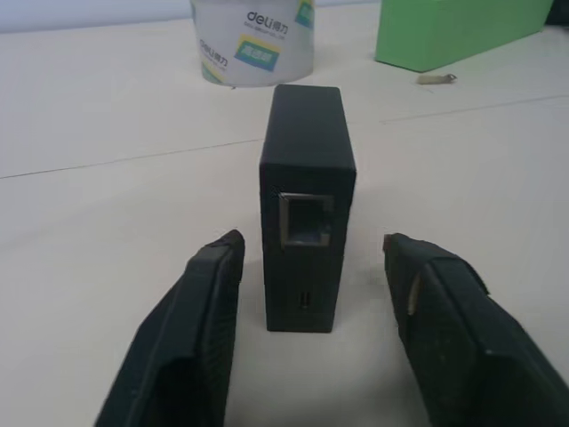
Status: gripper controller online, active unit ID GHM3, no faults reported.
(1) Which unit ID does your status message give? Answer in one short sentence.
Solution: The active unit ID is GHM3.
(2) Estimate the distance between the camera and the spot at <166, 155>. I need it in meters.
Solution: 0.191 m.
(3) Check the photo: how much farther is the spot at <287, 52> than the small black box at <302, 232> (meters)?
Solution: 0.178 m.
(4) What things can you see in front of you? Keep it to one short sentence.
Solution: I can see a black box, a white roll with deli labels, a green box-like object, a small tan object and my gripper fingers.
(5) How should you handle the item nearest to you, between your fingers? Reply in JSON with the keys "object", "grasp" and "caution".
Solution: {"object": "upright black box", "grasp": "close both fingers evenly on its left and right sides, then lift straight up", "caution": "squeeze gently and avoid knocking it, as it is tall and narrow and could tip over"}
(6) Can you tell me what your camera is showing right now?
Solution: My two dark gripper fingers are open on either side of an upright black box on a pale tabletop, with a deli-branded roll and a green block-like object behind it.
